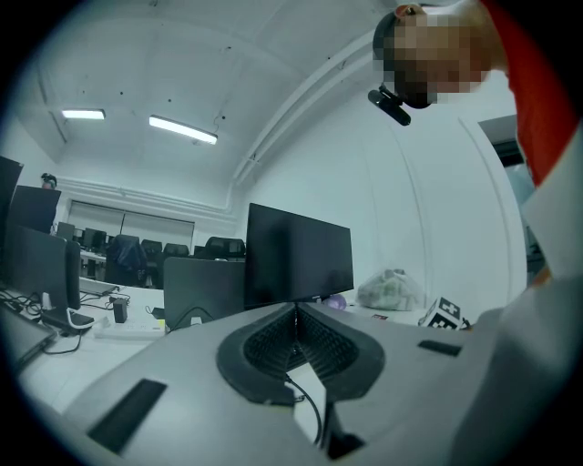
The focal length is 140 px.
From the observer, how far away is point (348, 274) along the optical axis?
0.729m

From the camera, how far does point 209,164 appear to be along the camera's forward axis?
2769 mm

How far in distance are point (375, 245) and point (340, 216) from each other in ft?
1.276

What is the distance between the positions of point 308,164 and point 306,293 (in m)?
1.481

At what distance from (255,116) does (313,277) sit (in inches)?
106.45

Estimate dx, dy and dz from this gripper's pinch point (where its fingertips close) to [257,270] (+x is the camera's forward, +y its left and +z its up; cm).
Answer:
(33.5, 12.5, -7.4)

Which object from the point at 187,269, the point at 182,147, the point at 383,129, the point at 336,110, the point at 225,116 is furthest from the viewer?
the point at 182,147

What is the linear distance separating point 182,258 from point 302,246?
1.472ft

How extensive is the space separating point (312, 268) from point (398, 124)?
50.29 inches

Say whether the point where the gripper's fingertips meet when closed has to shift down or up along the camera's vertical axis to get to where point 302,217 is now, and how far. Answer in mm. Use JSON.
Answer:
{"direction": "up", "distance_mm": 119}

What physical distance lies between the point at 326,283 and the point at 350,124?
1.496 meters

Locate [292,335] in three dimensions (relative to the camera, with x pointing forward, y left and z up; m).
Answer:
(0.096, 0.000, -0.083)

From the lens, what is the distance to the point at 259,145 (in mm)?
2028

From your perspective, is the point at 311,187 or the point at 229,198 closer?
the point at 311,187

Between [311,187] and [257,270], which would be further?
[311,187]

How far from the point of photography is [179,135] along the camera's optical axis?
1901 mm

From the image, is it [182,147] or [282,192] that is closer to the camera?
[282,192]

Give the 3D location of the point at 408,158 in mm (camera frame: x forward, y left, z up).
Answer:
(715, -805, 515)

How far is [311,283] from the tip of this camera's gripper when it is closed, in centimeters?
49.0

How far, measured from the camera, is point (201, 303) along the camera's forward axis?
389mm

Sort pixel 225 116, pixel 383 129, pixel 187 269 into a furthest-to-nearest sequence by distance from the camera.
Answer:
pixel 225 116, pixel 383 129, pixel 187 269

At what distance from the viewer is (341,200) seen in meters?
1.139

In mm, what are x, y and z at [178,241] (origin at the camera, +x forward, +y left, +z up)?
(2759, 2723, -212)

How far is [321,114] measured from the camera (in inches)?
58.07

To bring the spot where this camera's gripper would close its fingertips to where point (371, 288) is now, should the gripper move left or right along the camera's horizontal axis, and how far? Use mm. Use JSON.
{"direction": "right", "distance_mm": 402}

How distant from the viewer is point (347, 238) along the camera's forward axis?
30.55 inches

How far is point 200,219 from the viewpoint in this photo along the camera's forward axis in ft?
9.899
